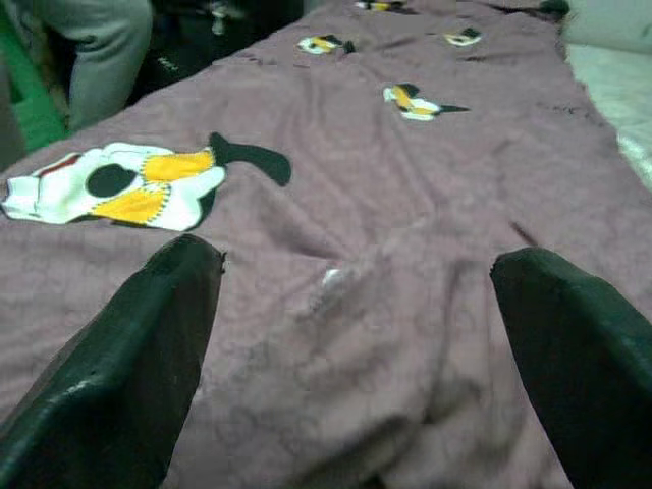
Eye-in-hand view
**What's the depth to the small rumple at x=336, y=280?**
183 mm

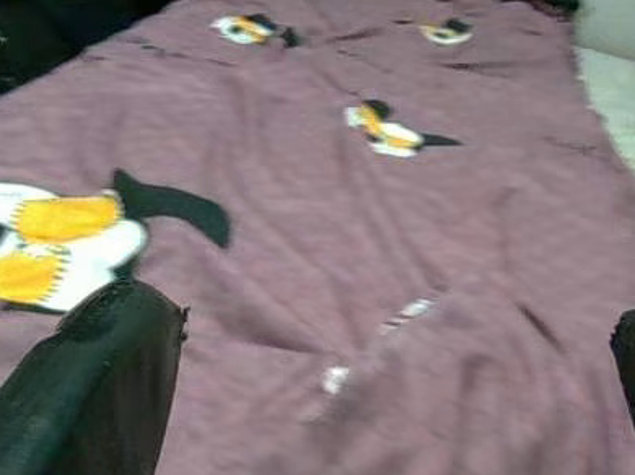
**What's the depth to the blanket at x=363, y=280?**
467 mm

